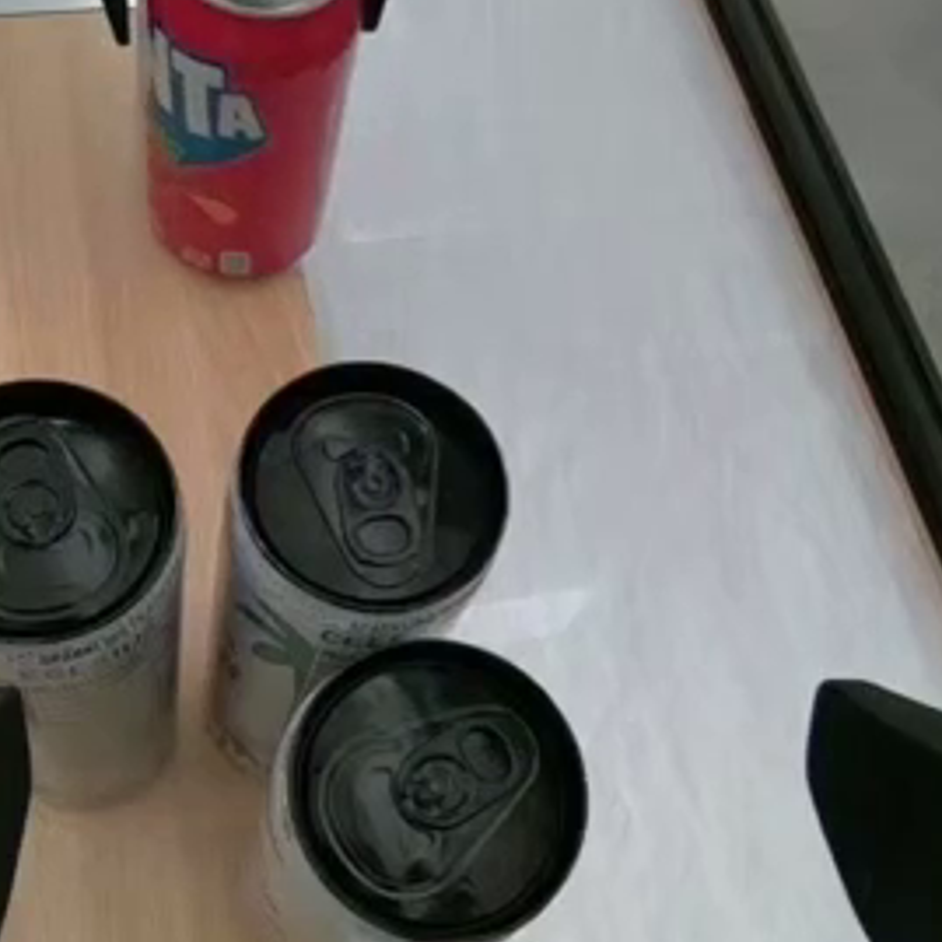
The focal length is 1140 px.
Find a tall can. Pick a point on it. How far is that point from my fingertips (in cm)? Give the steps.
Where the fingertips would meet: at (423, 760), depth: about 10.9 cm
Tall can: at (372, 481), depth: about 22.5 cm
Ahead = object depth - fingertip depth = 22.5 - 10.9 = 11.6 cm
Right of the fingertips: about 0.1 cm
Down from the fingertips: about -3.5 cm
Straight-line distance = sqrt(ahead^2 + right^2 + down^2) = sqrt(11.6^2 + 0.1^2 + (-3.5)^2) = 12.1 cm
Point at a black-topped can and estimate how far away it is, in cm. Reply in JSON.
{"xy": [29, 492], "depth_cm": 21.5}
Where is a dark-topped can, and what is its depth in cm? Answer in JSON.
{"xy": [428, 782], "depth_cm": 20.3}
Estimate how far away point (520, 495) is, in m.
0.456
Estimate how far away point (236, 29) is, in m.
0.316
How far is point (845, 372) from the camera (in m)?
0.500
